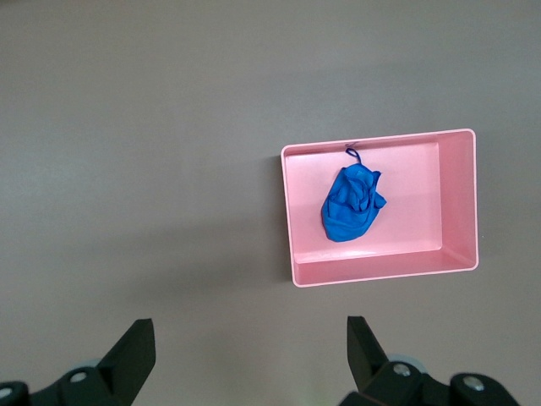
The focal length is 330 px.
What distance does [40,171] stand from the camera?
24.95 inches

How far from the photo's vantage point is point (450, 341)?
68.1cm

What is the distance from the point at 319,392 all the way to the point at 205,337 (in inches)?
10.66

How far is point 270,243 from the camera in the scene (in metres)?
0.65

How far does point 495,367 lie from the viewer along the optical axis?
68.9 cm

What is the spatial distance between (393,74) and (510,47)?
8.84 inches

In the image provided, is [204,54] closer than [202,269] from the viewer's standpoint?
Yes

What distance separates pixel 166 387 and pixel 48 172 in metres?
0.50

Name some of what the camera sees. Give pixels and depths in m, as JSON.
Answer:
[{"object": "pink bin", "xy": [461, 204], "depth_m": 0.585}, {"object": "blue wad", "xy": [351, 205], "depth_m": 0.604}]

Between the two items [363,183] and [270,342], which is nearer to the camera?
[363,183]

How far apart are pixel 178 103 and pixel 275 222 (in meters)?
0.29

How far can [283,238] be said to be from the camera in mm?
653

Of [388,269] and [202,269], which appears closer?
[388,269]

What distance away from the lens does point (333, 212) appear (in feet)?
2.05

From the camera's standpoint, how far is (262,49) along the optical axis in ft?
2.00

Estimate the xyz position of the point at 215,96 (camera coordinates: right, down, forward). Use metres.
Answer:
(-0.109, -0.205, 0.619)

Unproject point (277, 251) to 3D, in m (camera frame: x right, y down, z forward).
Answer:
(0.011, 0.095, 0.656)

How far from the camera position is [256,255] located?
0.66m
